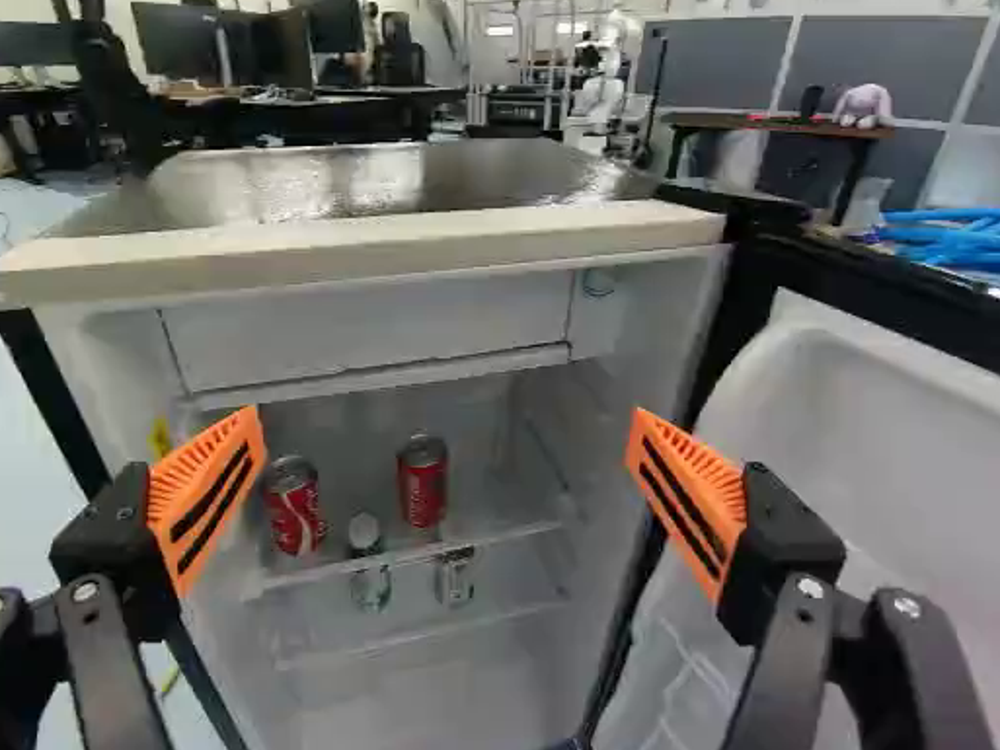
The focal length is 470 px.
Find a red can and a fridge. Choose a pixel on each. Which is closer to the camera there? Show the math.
Red can: pixel (291, 486), depth ≈ 48.9 cm
Fridge: pixel (494, 297), depth ≈ 39.9 cm
Compare the depths: 39.9 < 48.9
Closer: fridge
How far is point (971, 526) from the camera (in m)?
0.220
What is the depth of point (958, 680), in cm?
8.4
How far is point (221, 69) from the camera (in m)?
2.455
